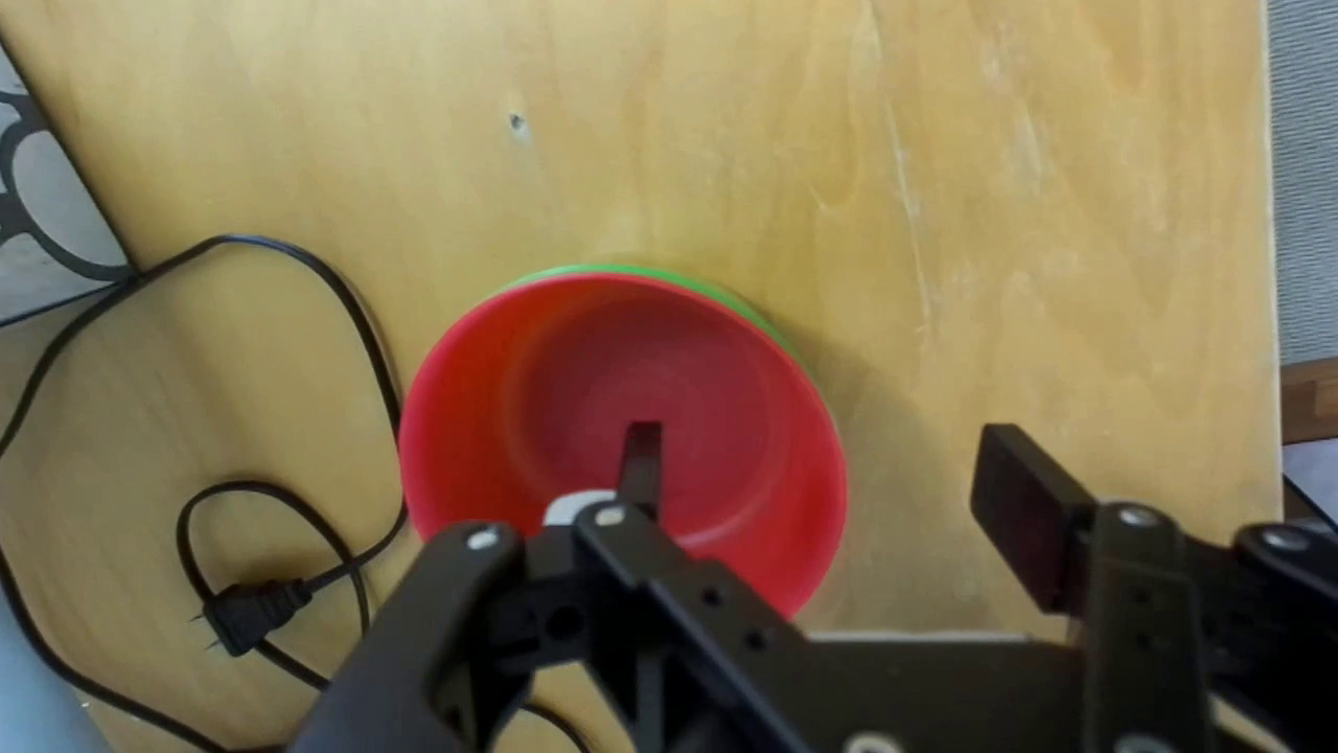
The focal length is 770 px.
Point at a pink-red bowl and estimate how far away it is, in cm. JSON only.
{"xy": [670, 378], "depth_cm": 23.8}
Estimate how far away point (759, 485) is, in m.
0.239
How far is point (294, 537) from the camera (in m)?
0.291
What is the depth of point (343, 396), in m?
0.265
